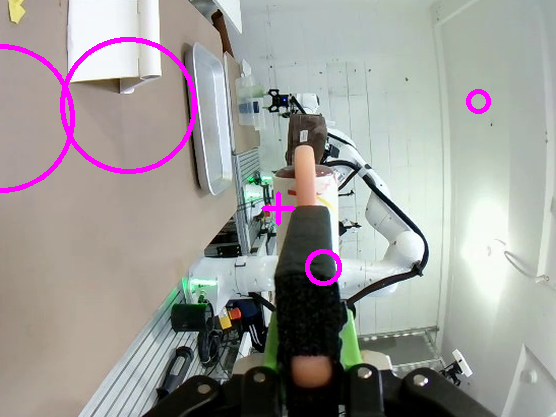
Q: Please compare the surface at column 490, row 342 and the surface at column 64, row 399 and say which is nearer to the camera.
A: surface at column 64, row 399
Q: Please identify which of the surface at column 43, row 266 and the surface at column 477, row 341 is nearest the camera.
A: surface at column 43, row 266
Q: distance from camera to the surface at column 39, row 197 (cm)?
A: 30.1
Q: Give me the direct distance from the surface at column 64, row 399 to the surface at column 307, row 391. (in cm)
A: 31.9
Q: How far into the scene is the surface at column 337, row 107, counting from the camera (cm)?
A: 377.6
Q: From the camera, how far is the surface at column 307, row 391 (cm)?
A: 10.3
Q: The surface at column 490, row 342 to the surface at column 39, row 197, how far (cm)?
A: 344.4
